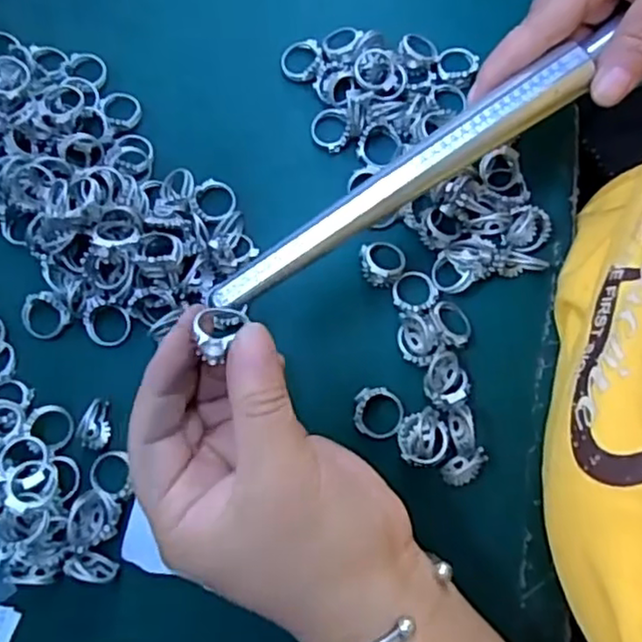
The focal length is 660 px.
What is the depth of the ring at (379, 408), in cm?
30.3
